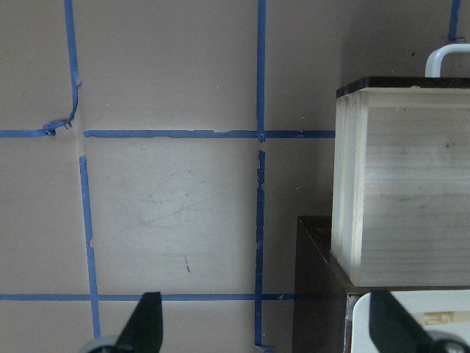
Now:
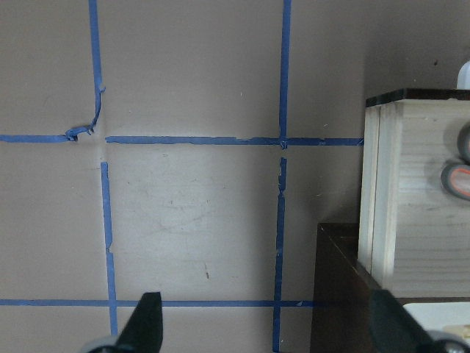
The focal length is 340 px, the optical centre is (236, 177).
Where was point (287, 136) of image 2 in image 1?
[265, 129]
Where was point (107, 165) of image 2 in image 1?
[85, 159]
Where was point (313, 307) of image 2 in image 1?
[294, 300]
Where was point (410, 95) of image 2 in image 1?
[371, 84]
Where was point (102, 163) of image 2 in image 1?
[80, 157]
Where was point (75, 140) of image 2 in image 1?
[53, 134]
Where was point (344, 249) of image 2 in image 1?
[318, 241]
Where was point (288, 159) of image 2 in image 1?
[266, 152]
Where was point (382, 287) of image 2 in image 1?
[350, 278]
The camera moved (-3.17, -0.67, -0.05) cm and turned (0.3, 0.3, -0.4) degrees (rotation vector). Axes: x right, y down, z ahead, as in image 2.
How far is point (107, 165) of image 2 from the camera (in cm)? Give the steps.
Same point in image 1: (85, 159)
Lens distortion: small
With the camera's turn undone = (85, 159) rotated by (-0.3, -0.3, 0.4) degrees = (83, 160)
Shift in x = 83 - 107 = -24 px
Pixels from centre = 83 - 236 = -153 px
Depth = (focal length × move right - pixels from centre × move ahead) / shift = (340 × (-3.17) - (-153) × (-0.05)) / (-24) = (-1077.8 - 7.65) / (-24) = -1085.45 / (-24) = 45.2 cm
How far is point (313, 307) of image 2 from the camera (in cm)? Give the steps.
Same point in image 1: (294, 300)
Lens distortion: small
With the camera's turn undone = (294, 300) rotated by (-0.3, -0.3, 0.4) degrees = (291, 302)
Shift in x = 291 - 313 = -22 px
Pixels from centre = 291 - 236 = 55 px
Depth = (focal length × move right - pixels from centre × move ahead) / shift = (340 × (-3.17) - 55 × (-0.05)) / (-22) = (-1077.8 - (-2.75)) / (-22) = -1075.05 / (-22) = 48.9 cm
